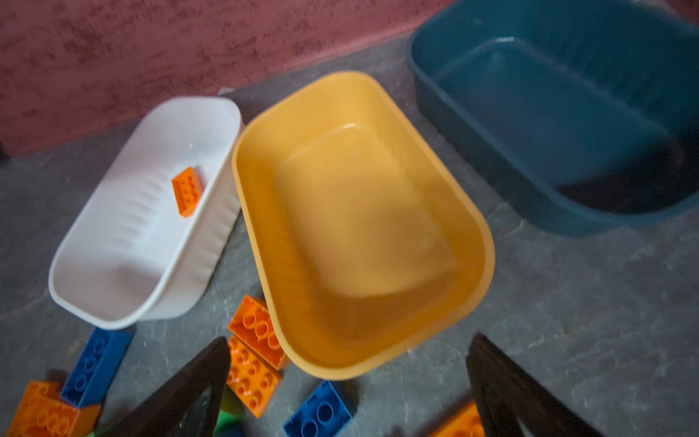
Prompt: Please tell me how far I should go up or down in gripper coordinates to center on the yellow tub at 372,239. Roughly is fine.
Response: down by 5 cm

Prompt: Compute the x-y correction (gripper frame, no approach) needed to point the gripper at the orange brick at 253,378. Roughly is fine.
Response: left by 8 cm, down by 14 cm

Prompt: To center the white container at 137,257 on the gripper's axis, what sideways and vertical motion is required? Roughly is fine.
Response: left by 27 cm, down by 10 cm

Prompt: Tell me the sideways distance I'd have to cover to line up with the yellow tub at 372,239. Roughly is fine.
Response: right by 3 cm

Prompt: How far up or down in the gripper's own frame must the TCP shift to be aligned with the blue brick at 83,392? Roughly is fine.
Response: down by 18 cm

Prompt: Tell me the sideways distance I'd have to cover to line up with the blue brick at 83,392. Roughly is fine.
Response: left by 26 cm

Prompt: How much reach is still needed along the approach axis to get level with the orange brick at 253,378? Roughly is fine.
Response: 7 cm

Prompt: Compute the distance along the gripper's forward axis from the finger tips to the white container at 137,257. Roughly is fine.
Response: 20 cm

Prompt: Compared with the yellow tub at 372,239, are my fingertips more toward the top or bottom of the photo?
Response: bottom

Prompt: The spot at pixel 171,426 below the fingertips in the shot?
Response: yes

